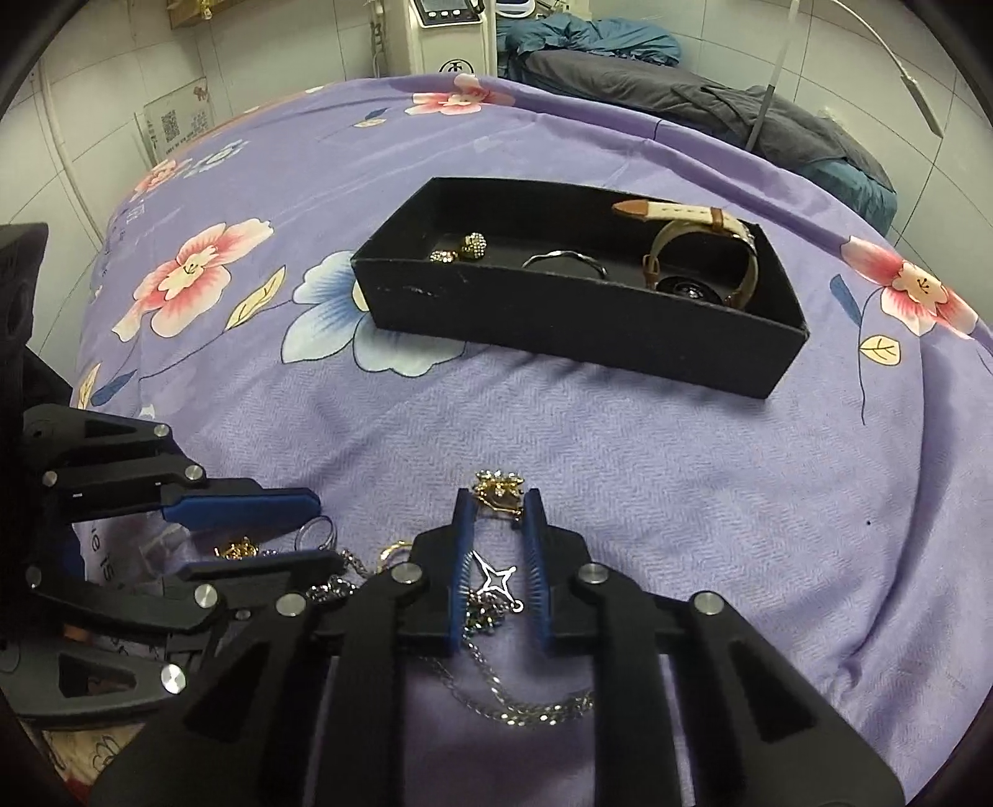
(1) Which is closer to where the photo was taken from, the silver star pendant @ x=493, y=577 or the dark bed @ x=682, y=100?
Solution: The silver star pendant.
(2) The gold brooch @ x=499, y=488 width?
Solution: ~1.8 cm.
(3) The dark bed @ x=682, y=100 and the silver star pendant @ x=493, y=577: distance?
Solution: ~94.9 cm.
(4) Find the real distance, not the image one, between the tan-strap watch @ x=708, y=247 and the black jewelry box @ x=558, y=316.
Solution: ~11.7 cm.
